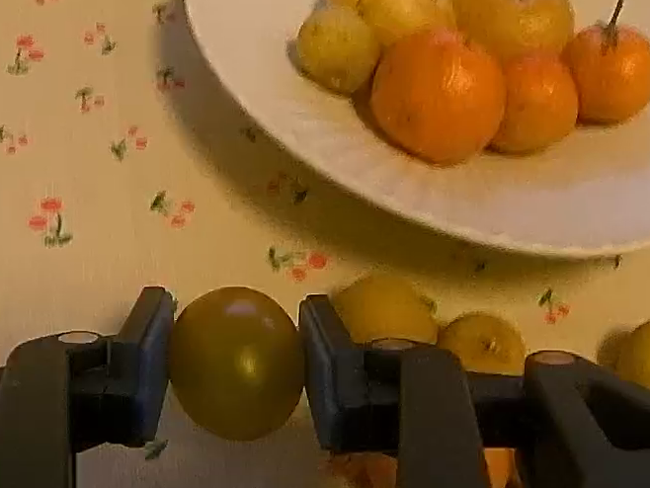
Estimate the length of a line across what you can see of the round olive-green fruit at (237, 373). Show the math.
Actual span ≈ 3.1 cm
Endpoints: (237, 286), (237, 442)
Span in the image = 442 - 286 = 156 px
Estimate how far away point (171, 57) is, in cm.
27.2
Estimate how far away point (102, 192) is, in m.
0.23
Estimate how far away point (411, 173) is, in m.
0.21
